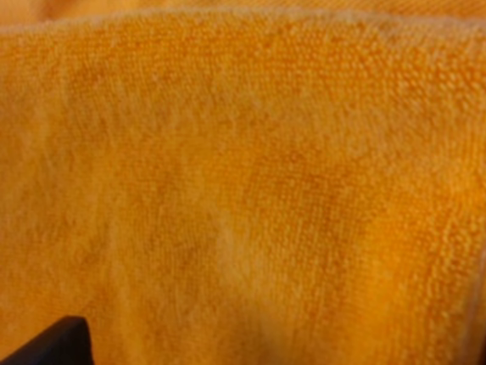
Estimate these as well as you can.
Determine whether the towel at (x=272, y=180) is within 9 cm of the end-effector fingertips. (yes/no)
Yes
